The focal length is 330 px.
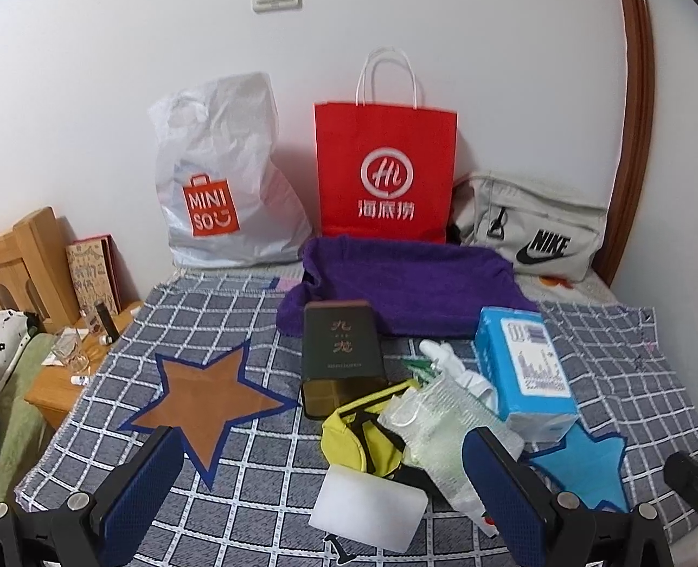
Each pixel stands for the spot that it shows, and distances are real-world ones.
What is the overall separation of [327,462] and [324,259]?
13.99 inches

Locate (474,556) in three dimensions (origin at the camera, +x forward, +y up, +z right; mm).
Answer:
(193, -220, 113)

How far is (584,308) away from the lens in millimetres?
511

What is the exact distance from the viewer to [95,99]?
0.514 m

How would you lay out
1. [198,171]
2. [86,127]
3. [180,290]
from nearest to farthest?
[198,171], [180,290], [86,127]

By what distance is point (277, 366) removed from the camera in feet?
1.210

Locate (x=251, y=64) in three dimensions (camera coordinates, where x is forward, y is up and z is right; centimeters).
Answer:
(52.6, 43.5, -17.3)

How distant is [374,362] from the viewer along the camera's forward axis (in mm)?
305

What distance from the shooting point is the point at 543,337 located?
347 mm

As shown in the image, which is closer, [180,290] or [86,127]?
[180,290]

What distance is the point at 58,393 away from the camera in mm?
491

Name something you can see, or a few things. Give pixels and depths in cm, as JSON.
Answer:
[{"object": "blue tissue pack", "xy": [525, 370], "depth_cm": 30.4}, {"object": "wooden bedside stand", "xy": [58, 386], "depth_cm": 50.5}, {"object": "white Miniso bag", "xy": [221, 175], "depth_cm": 44.6}, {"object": "purple towel", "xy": [405, 283], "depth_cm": 53.0}, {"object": "red paper bag", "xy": [386, 164], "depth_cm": 52.6}, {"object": "dark tin box", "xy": [341, 348], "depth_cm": 31.7}]

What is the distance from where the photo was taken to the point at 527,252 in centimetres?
56.1

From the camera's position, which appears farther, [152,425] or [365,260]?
[365,260]

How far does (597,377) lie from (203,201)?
63.1 cm

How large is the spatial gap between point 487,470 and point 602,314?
0.602 metres

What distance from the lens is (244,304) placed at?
1.567ft

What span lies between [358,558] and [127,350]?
1.241 ft
